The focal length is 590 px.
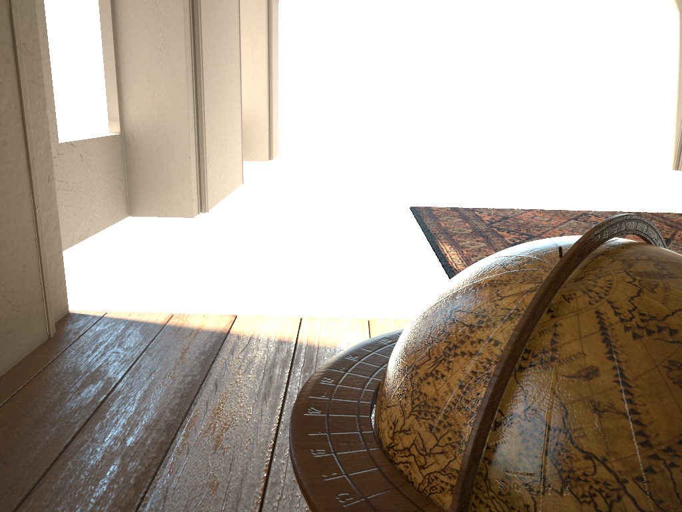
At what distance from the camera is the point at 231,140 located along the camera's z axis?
10430 mm

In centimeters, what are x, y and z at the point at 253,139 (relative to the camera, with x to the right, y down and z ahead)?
(-233, -341, 1573)

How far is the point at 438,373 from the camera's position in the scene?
108 cm

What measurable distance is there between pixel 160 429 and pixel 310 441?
208 centimetres

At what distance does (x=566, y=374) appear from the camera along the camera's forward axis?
3.08ft

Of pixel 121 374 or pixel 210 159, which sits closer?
pixel 121 374

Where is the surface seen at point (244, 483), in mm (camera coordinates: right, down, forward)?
(-428, 956, 2625)

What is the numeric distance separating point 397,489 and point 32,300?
3563 mm

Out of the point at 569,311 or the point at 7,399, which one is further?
the point at 7,399

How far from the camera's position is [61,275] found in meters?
4.47

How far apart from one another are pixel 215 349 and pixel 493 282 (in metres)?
3.14

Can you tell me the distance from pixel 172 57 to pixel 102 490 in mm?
6475

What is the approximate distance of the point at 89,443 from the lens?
2893 millimetres

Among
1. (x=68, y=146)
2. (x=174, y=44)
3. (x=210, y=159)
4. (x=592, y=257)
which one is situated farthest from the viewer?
(x=210, y=159)

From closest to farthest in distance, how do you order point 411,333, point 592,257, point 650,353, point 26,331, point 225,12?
point 650,353 < point 592,257 < point 411,333 < point 26,331 < point 225,12

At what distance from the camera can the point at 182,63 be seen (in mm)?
7745

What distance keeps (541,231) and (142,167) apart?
548cm

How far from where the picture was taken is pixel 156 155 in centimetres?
808

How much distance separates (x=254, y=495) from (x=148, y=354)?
168cm

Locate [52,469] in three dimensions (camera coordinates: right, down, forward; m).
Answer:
(-1.31, 0.92, 2.69)

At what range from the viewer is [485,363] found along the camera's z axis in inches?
40.1

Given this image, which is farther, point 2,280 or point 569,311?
point 2,280

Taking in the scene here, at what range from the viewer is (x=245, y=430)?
304 cm
